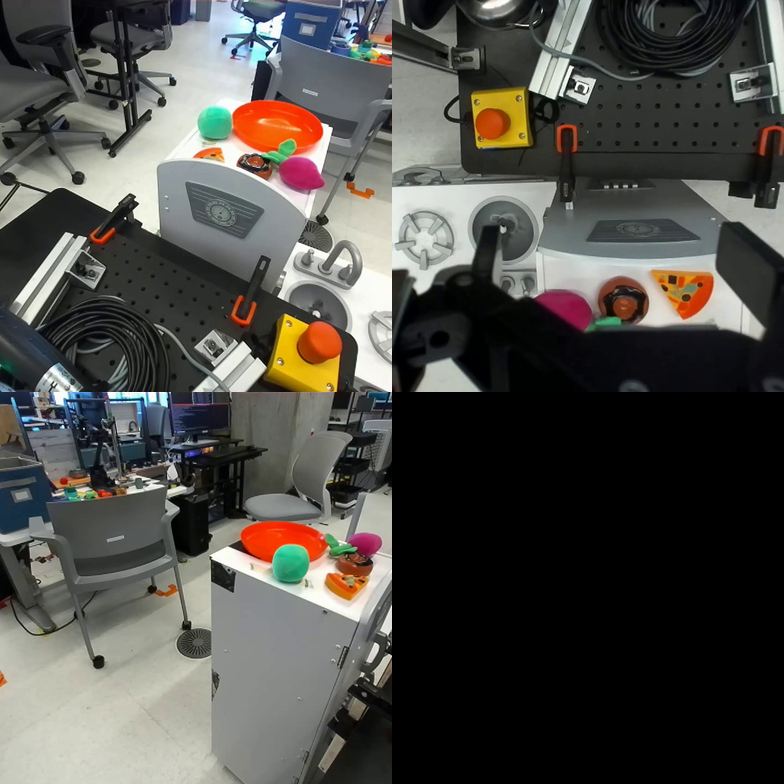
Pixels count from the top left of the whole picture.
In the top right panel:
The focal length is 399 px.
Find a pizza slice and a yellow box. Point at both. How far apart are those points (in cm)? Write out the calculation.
Pizza slice: pixel (684, 291), depth ≈ 47.5 cm
Yellow box: pixel (520, 111), depth ≈ 52.1 cm
Gap across the image ≈ 29.8 cm
Depth gap = 52.1 - 47.5 = 4.6 cm
Total distance = √(gap across the image² + depth gap²) = √(29.8² + 4.6²) = 30.2 cm
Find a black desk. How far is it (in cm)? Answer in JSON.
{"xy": [659, 164], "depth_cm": 56.4}
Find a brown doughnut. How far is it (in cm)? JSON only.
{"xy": [624, 301], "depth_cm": 47.8}
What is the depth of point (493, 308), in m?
0.097
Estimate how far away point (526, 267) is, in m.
0.924
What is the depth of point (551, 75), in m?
0.526
